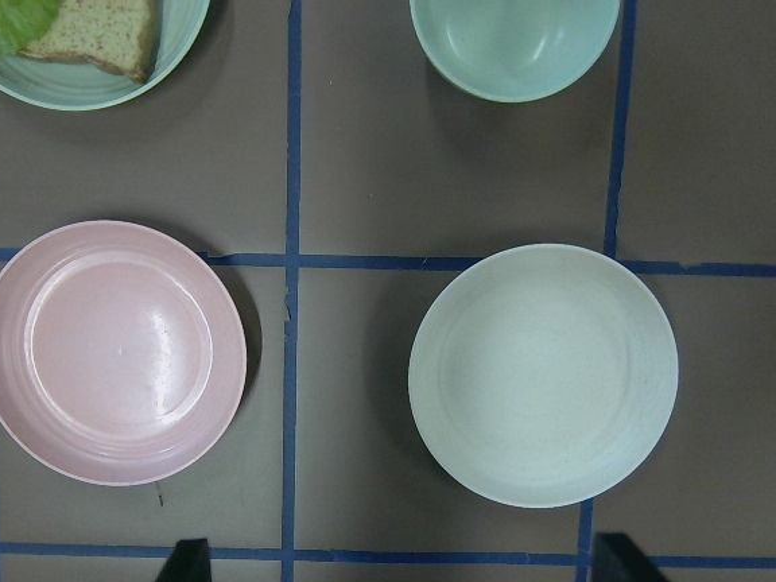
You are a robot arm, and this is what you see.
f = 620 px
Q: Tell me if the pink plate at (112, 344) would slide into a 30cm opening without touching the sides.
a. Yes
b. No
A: a
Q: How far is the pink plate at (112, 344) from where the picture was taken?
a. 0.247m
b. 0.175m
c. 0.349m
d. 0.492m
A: d
